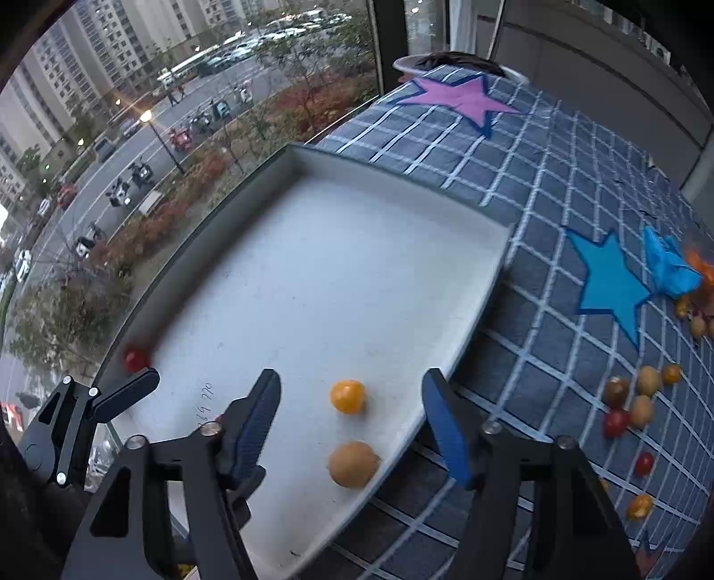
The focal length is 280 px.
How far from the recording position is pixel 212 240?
0.21m

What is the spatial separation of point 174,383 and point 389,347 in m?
0.16

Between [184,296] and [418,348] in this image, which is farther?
[184,296]

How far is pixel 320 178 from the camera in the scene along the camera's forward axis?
0.24 meters

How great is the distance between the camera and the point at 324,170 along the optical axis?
9.04 inches

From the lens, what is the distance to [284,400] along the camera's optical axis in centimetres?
16.1

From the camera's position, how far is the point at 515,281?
6.93 inches

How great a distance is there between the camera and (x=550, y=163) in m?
0.23

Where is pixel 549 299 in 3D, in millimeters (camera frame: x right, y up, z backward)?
(148, 4, -166)

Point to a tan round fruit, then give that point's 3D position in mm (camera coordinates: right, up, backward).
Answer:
(353, 464), at (1, -81, -123)

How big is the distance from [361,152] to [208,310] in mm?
214

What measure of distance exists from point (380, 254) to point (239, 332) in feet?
0.38

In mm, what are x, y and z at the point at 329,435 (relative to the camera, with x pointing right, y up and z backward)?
(-12, -77, -149)

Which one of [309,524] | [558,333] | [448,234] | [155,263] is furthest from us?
[155,263]

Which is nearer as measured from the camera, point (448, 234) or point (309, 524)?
point (309, 524)

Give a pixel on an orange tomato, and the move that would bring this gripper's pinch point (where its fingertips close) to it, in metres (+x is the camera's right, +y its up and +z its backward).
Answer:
(348,395), offset (-0.002, -0.013, -0.014)

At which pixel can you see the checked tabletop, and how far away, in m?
(557,178), 0.215 m

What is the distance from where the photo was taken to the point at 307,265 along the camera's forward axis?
20.0cm

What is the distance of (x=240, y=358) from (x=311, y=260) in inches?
3.45

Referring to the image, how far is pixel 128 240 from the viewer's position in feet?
5.07
